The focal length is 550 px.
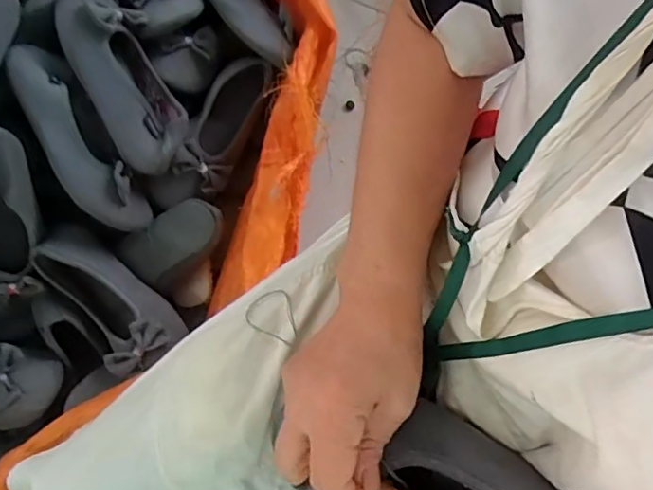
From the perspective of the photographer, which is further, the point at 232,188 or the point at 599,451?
the point at 232,188

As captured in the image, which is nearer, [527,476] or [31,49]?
[527,476]

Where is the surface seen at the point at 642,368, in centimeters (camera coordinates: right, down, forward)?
(12.1, 4.7, 21.0)

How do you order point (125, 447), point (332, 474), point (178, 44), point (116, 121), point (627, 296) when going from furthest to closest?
point (178, 44), point (116, 121), point (125, 447), point (332, 474), point (627, 296)

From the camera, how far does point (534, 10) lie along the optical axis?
0.705 feet

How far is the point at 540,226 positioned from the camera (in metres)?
0.23

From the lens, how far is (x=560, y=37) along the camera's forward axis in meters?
0.21

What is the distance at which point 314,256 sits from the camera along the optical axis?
0.44 metres

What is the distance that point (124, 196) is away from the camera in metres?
0.64

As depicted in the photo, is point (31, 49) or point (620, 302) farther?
point (31, 49)

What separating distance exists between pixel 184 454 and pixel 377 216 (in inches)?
7.84

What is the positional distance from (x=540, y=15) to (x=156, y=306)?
54.1 cm

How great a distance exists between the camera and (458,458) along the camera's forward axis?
32.6 centimetres

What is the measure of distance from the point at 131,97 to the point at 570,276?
557mm

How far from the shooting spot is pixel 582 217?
21.1 centimetres

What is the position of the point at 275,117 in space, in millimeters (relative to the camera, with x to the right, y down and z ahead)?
(-59, -148, 639)

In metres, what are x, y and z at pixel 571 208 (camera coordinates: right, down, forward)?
(0.096, -0.014, 0.213)

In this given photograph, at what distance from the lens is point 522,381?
27.4cm

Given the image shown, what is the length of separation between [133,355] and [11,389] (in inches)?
6.32

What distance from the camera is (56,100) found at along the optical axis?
62.8 centimetres

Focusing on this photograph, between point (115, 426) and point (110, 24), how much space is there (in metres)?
0.49

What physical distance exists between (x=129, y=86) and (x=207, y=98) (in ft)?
0.34

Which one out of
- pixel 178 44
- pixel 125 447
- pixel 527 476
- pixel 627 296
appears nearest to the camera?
pixel 627 296
